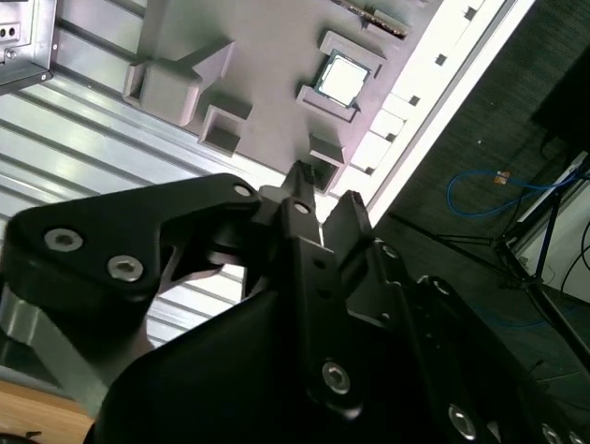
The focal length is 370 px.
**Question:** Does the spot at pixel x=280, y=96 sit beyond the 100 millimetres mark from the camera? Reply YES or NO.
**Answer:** YES

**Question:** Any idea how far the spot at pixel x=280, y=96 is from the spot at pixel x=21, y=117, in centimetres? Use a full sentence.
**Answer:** A string stretched from the spot at pixel x=280, y=96 to the spot at pixel x=21, y=117 would measure 26.1 centimetres.

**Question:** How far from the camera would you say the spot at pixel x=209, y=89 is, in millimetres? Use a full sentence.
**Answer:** The camera sees the spot at pixel x=209, y=89 at a depth of 337 millimetres.

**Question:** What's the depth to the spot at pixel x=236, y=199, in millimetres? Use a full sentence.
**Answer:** Seen from the camera, the spot at pixel x=236, y=199 lies at a depth of 107 millimetres.

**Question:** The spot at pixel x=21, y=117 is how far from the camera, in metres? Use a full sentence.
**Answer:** The spot at pixel x=21, y=117 appears at a camera distance of 0.365 metres.

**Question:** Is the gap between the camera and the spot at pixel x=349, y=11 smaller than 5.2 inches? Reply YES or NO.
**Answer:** NO

